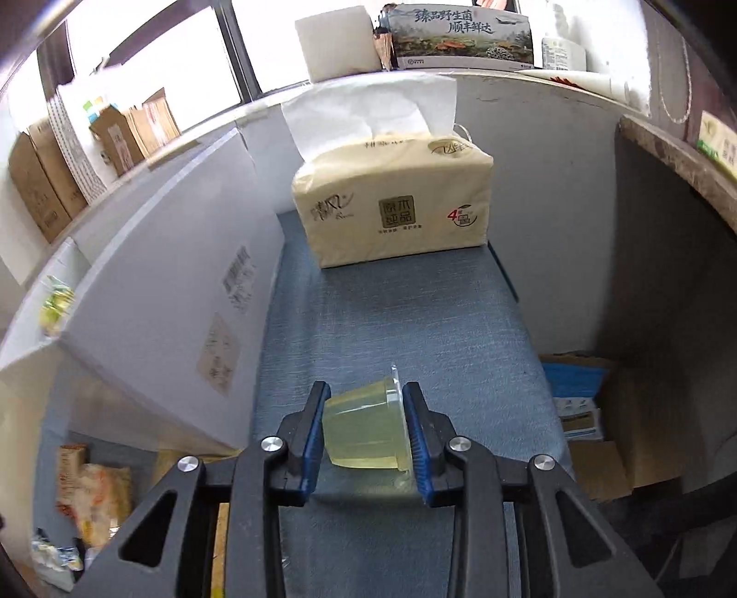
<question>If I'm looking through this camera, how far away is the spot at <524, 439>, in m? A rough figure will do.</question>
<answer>Around 0.11 m.</answer>
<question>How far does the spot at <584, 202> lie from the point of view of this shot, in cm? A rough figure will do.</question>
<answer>It's roughly 28 cm from the lens.</answer>
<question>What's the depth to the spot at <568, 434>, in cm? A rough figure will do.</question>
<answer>Roughly 49 cm.</answer>
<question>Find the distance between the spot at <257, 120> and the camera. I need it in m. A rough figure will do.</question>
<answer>Roughly 0.23 m from the viewpoint.</answer>
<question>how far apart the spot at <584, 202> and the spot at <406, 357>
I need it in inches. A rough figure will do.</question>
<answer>Close to 14 in.</answer>
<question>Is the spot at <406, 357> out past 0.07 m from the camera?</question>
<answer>Yes.</answer>
